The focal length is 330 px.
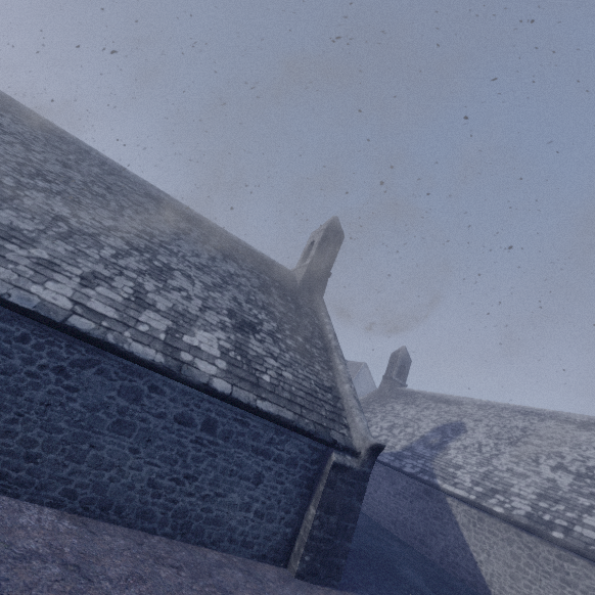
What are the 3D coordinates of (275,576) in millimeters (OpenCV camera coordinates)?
(-459, 5825, 6974)

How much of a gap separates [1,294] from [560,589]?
17.4 metres

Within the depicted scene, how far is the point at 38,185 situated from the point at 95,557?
8.79 metres

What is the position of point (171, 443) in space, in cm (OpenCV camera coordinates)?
(-260, 300, 681)

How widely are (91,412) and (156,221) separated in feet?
23.2

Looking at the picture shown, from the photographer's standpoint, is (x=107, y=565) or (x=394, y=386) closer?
(x=107, y=565)

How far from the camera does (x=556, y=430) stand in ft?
56.8

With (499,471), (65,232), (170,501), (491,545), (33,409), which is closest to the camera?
(33,409)

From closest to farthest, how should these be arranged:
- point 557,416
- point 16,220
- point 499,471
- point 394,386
point 16,220 → point 499,471 → point 557,416 → point 394,386

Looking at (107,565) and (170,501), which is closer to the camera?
(107,565)

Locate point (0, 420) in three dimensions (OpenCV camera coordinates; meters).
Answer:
(-5.11, 2.12, 5.68)

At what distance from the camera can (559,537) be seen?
11275 millimetres

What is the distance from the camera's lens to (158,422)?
6.76 m

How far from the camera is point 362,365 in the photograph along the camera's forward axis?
3950 centimetres

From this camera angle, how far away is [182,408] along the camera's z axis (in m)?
7.00

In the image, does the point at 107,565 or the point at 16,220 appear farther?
the point at 16,220

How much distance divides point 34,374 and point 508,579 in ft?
53.3

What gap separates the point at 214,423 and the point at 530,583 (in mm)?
12770

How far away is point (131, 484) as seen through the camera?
641cm

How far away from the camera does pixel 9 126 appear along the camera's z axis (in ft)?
34.1

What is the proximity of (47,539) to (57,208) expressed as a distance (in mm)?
7390

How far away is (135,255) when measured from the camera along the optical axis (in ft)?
29.8

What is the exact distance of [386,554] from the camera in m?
12.3
